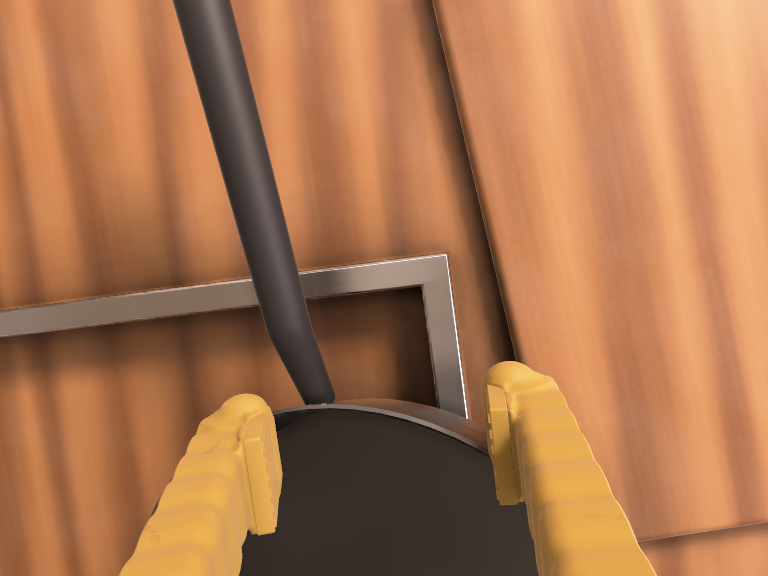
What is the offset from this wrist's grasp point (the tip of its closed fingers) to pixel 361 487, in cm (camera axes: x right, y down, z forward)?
(-1.1, 4.8, 8.4)

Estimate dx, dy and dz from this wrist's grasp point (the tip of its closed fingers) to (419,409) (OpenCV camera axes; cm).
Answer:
(1.7, 0.0, 4.6)

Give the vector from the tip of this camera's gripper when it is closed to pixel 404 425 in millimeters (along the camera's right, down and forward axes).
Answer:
(11, 13, 71)

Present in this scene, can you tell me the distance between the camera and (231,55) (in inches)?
9.14

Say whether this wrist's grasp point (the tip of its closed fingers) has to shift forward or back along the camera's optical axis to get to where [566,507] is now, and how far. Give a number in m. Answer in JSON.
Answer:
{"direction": "back", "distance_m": 0.100}

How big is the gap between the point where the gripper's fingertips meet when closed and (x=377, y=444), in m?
0.082

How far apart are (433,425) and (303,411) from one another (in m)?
0.059

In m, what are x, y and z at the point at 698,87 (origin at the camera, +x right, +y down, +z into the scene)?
(0.145, -0.093, 0.278)

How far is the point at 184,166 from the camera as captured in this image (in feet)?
1.096

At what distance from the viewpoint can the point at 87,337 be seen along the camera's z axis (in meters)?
0.354

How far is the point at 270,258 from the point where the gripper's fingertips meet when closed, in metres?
0.082

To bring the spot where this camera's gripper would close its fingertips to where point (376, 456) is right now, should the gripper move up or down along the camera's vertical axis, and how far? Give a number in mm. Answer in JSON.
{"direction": "down", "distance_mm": 31}

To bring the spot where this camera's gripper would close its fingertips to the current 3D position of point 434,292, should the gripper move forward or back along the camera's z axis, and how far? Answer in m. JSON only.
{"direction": "forward", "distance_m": 0.064}

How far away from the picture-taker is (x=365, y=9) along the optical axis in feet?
1.020

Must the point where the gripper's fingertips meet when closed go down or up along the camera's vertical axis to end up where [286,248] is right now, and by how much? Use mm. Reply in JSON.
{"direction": "up", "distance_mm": 71}

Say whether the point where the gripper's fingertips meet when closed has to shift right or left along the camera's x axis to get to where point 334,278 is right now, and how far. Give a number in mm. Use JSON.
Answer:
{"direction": "left", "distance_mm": 24}

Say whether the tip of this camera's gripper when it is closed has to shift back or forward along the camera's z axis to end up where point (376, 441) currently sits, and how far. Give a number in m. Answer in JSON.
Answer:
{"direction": "forward", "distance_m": 0.078}

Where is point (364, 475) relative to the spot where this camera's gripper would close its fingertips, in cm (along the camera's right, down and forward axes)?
(-0.9, 4.2, 8.3)

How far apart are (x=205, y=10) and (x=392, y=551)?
26.4cm

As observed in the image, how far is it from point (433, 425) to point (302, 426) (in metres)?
0.099
